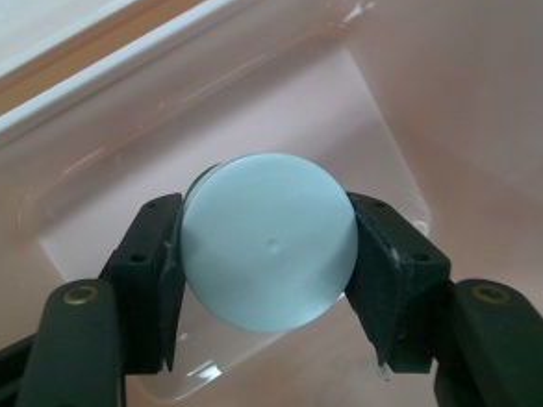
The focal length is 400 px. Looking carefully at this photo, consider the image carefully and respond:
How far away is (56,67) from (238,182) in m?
0.057

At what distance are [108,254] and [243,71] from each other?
12.6 centimetres

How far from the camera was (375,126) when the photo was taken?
245mm

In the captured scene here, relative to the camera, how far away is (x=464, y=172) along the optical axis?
21.7 centimetres

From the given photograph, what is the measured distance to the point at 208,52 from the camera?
212mm

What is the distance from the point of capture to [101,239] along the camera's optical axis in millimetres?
212

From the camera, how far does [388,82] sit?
230 mm

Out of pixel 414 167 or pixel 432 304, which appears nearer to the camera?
pixel 432 304

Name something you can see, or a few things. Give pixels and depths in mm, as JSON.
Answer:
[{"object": "pale blue-white lid", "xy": [267, 241], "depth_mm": 90}, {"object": "pink box floor", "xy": [425, 108], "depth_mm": 216}]

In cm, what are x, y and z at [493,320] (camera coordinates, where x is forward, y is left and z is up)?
(6.6, -3.4, -1.8)

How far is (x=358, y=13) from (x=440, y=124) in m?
0.073

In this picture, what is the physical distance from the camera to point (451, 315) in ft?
0.237

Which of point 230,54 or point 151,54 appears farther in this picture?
point 230,54

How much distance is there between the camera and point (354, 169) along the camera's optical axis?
0.245m

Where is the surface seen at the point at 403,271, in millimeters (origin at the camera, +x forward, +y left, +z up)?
(76, -23, -12)

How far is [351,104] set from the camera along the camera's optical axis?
240 millimetres

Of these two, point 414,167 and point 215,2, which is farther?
point 414,167

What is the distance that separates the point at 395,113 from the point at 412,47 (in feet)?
0.146
